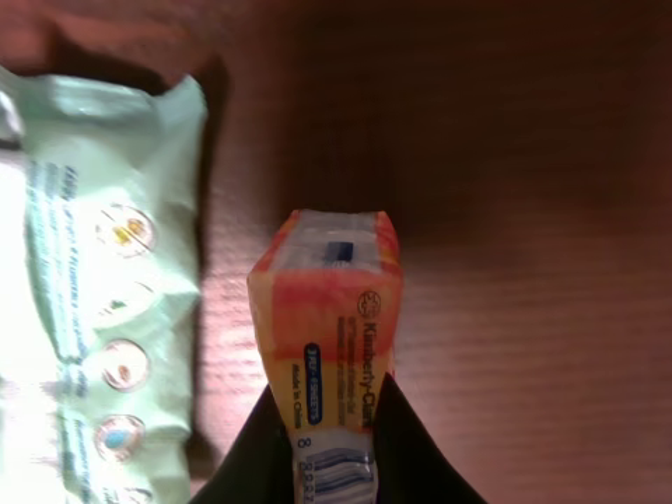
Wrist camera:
**If I drew a straight line from pixel (x=206, y=79) to pixel (x=346, y=447), how long would it be, in inches?**
I'd say 3.5 in.

**Say the depth of pixel (x=13, y=207). Report lengths in inches.**
Estimated at 3.6 in.

**What's the z-distance of pixel (x=202, y=147) from the camera, in inches?**
The camera is 4.5 in from pixel (x=202, y=147).

**how far pixel (x=102, y=324) from pixel (x=235, y=241)
Report lengths in inches.**
Looks like 1.5 in.

